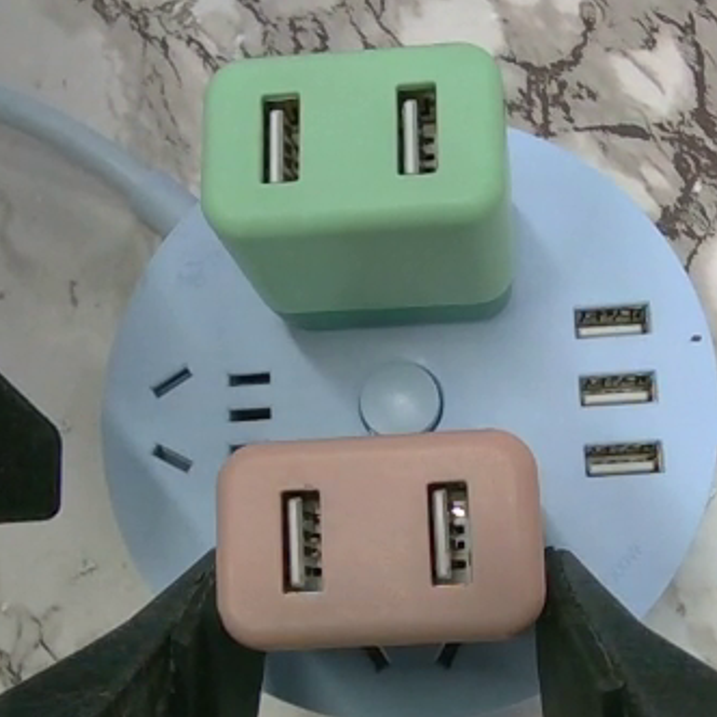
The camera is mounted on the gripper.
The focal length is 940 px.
### With the round blue socket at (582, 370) as the reference, is the green plug to its left or right in the image? Return JSON.
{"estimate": "left"}

### Estimate the width of the green plug: is it below 2.9 centimeters? Return JSON.
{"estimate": false}

### To drag the green plug across to the round blue socket, does it go up or down in the image? Return JSON.
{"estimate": "down"}

